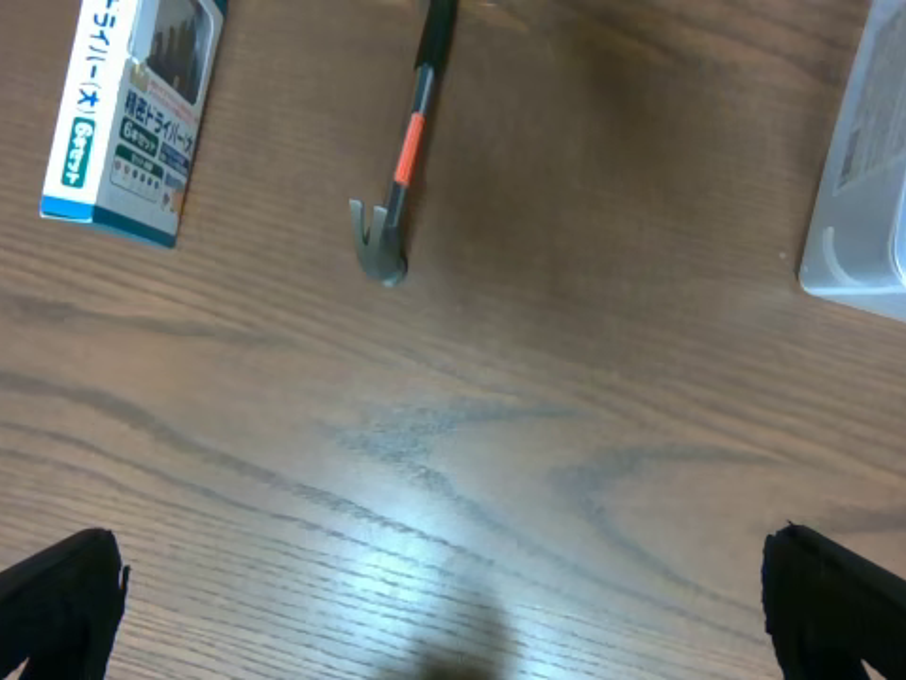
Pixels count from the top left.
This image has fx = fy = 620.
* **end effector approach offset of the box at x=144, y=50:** 8.1 inches
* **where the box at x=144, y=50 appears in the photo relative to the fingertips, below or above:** above
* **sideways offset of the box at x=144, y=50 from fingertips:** 5.1 inches left
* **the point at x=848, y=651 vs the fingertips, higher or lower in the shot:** lower
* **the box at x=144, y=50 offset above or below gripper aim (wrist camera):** 2.7 inches up
